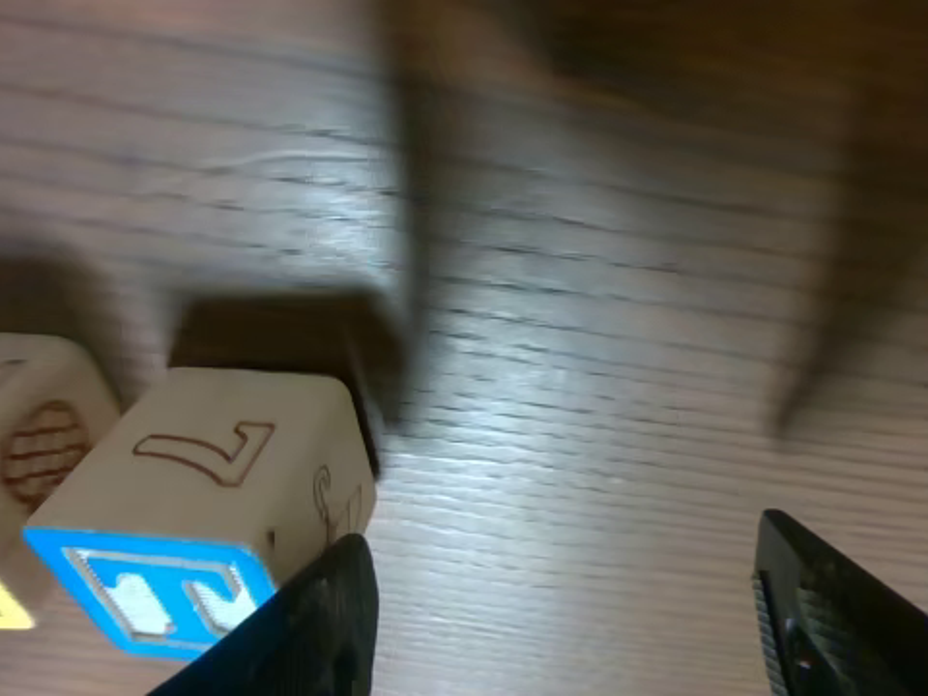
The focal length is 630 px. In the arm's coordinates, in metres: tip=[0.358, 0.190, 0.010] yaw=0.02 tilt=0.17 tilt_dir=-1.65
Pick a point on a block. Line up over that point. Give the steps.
Block: pixel (219, 490)
Spot straight below the gripper: (548, 478)
Error right in the picture ≈ -0.042 m
Error up in the picture ≈ 0.023 m
Picture right, in the arm's axes = (cos(yaw), sin(yaw)) = (cos(0.02), sin(0.02)) = (1.000, 0.020)
Picture up, in the arm's axes = (-sin(yaw), cos(yaw)) = (-0.020, 1.000)
Move = error right × picture right + error up × picture up = -0.042 × (1.000, 0.020) + 0.023 × (-0.020, 1.000) = (-0.042, 0.022) m
Goal = tip + move = (0.358, 0.190) + (-0.042, 0.022) = (0.316, 0.212) m
Length of the move = √((-0.042)² + 0.022²) = 0.047 m
Lined up already (within 0.02 m)? 0.047 ≥ 0.02, so no
